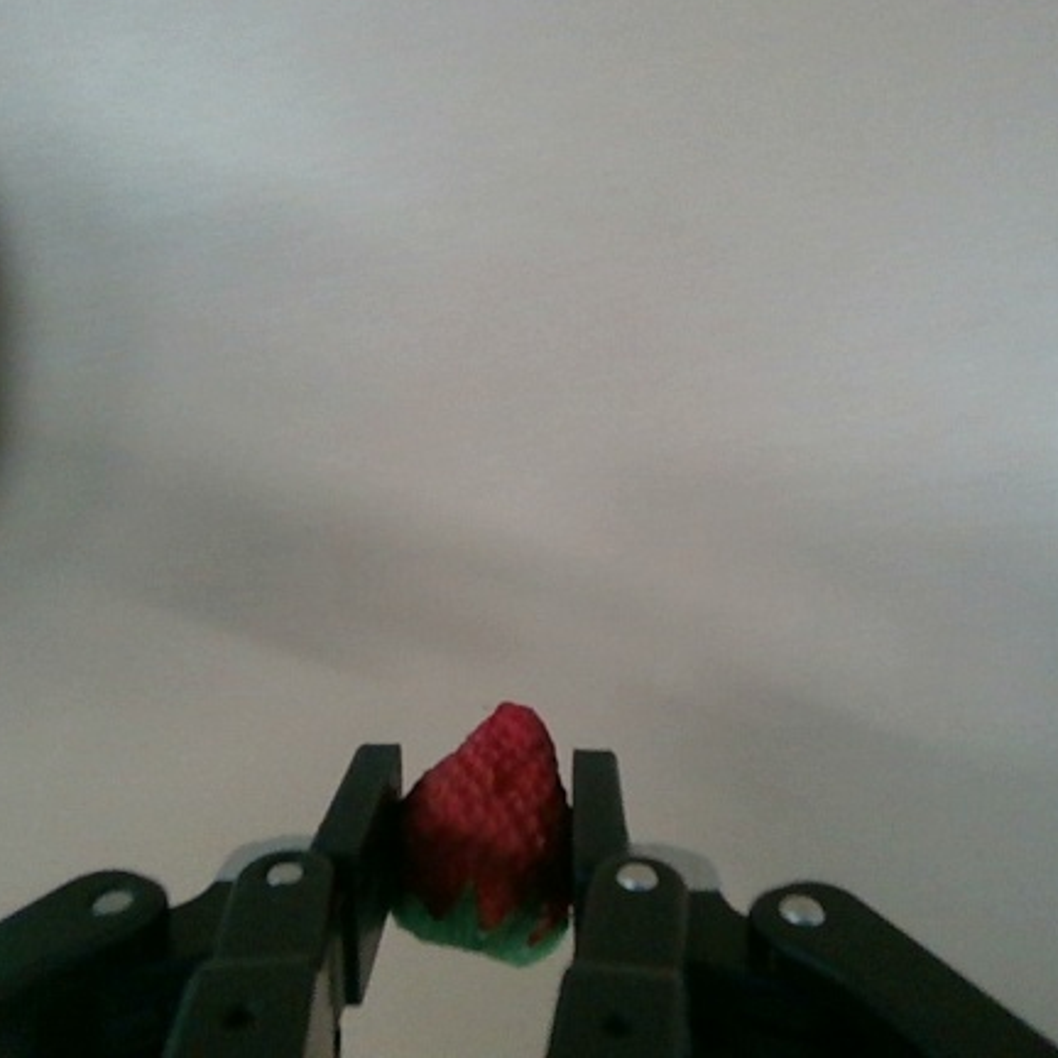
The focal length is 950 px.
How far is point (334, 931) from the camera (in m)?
0.112
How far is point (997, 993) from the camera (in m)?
0.263
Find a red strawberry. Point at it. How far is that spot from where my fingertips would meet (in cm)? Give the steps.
Where the fingertips would meet: at (484, 839), depth ~ 16.4 cm
Red strawberry: at (483, 824), depth ~ 13.6 cm
Ahead = object depth - fingertip depth = 13.6 - 16.4 = -2.8 cm
Right of the fingertips ~ 0.2 cm
Down from the fingertips ~ -1.3 cm
Distance = sqrt(ahead**2 + right**2 + down**2) = sqrt((-2.8)**2 + 0.2**2 + (-1.3)**2) = 3.1 cm
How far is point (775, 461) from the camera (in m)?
0.242
